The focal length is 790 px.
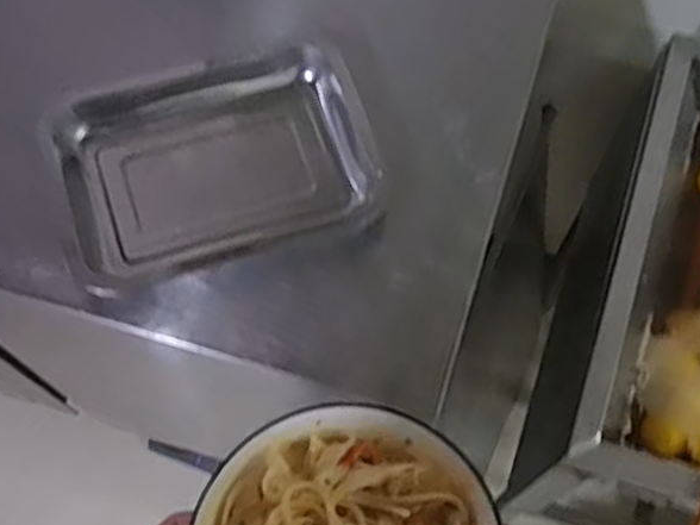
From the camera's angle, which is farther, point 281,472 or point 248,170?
point 248,170

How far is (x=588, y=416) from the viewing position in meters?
0.69

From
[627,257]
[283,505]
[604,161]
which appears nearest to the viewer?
[283,505]

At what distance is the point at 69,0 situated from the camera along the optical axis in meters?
0.88

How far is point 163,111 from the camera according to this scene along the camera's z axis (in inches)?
27.41

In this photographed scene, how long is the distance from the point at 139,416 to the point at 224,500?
1.31 m

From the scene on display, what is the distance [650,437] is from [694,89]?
386 mm

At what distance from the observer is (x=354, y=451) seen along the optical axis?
0.39 metres

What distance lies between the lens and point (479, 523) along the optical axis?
37.4 cm

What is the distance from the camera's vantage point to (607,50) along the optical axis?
3.490 feet

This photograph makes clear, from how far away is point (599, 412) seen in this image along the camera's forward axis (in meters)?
0.69

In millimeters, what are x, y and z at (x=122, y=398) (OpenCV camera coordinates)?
(-459, 277, 1589)

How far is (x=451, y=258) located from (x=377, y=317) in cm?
7.6

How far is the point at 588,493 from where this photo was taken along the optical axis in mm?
965

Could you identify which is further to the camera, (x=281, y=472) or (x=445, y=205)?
(x=445, y=205)

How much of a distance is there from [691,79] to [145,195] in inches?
23.16

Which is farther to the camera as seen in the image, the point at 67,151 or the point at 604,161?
the point at 604,161

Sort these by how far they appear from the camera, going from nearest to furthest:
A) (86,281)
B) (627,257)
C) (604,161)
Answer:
(86,281) < (627,257) < (604,161)

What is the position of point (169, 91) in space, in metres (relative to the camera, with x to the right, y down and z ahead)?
(-0.152, -0.142, 0.700)

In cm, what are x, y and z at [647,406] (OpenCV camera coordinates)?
(29.2, 14.2, 76.1)

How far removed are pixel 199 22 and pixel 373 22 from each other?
0.19 meters

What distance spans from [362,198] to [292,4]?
1.228 ft

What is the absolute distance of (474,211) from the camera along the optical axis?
653 millimetres
